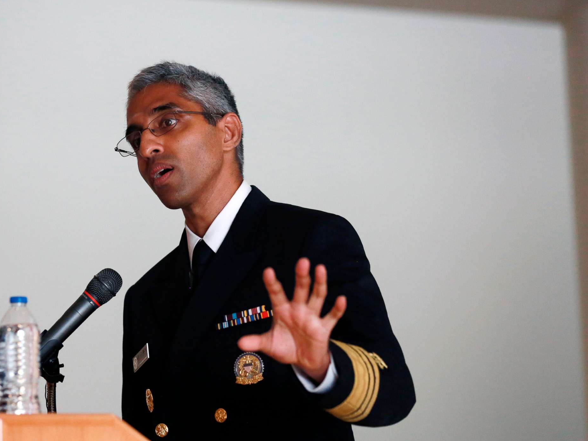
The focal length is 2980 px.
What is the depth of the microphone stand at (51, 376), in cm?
473.6
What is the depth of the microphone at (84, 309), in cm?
472.3
